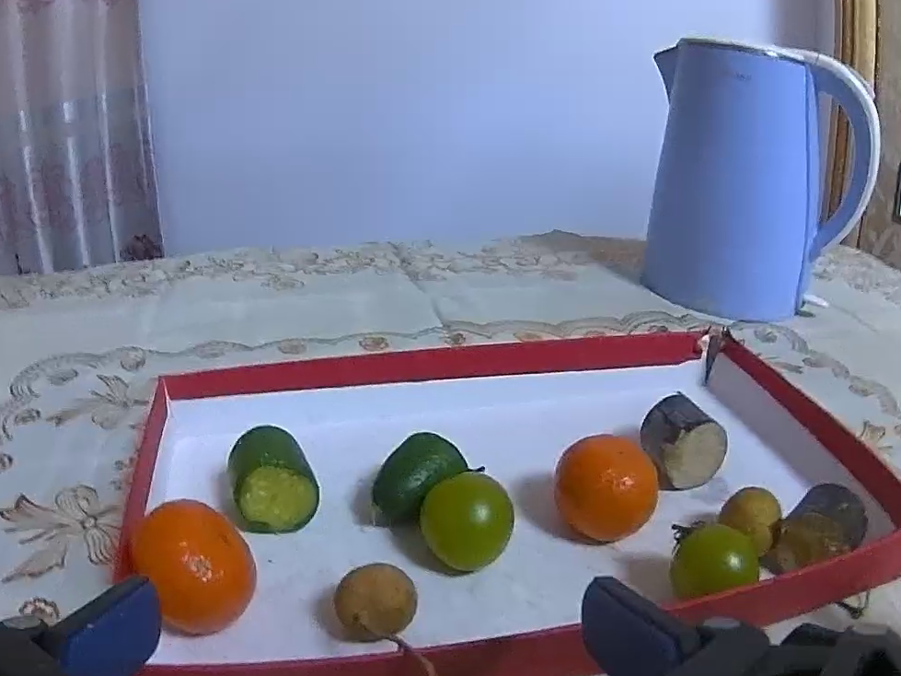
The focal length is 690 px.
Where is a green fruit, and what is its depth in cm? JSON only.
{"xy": [466, 521], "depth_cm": 23.9}
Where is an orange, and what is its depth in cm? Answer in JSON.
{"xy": [190, 550], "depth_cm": 20.7}
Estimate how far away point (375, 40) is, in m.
1.05
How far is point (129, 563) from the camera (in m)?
0.21
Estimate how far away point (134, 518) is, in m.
0.24
